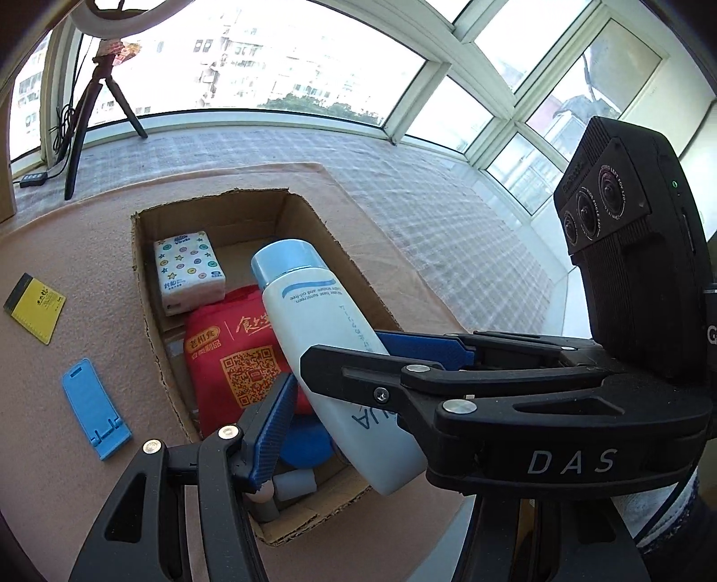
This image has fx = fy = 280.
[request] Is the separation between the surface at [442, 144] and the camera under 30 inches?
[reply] nope
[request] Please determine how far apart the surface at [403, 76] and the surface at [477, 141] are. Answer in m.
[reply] 0.742
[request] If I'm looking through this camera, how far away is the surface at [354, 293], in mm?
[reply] 242
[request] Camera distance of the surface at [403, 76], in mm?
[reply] 585
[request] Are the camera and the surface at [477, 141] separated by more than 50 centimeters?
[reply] yep
